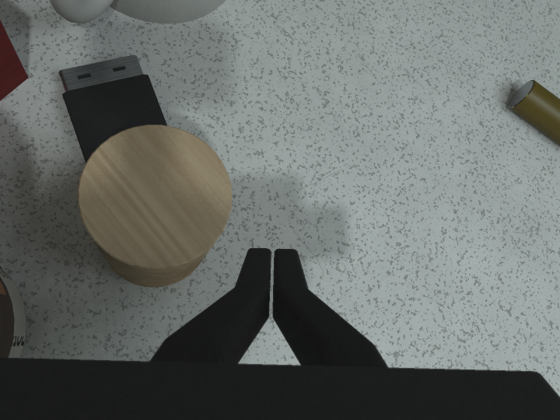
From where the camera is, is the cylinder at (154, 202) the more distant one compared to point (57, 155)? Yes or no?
No.
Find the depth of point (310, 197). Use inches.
8.7
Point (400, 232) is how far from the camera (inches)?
9.0
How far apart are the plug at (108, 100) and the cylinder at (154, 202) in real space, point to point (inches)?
3.2
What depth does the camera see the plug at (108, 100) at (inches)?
7.8
